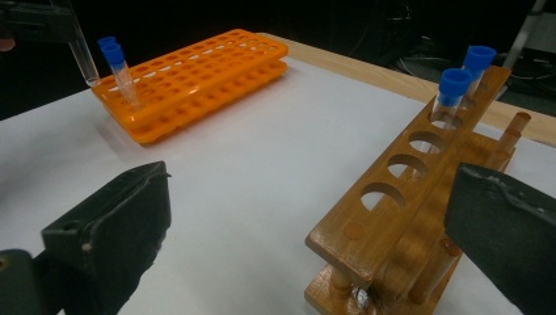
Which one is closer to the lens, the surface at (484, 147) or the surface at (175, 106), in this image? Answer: the surface at (484, 147)
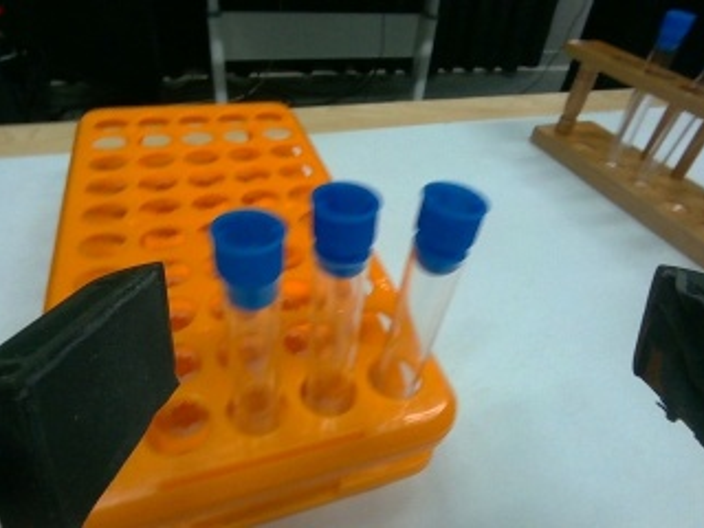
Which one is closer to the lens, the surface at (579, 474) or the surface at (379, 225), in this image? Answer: the surface at (579, 474)
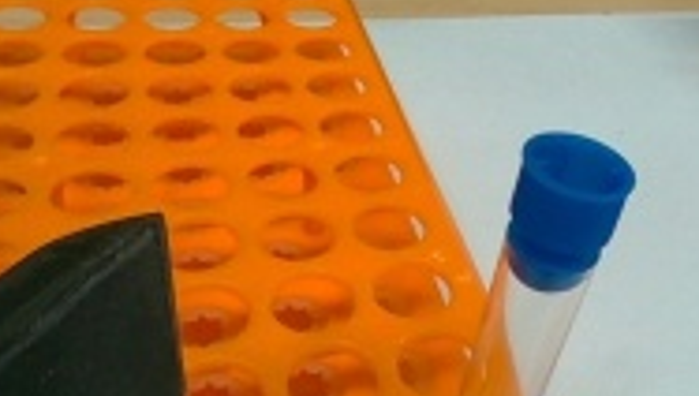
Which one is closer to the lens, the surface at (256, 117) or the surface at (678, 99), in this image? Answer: the surface at (256, 117)
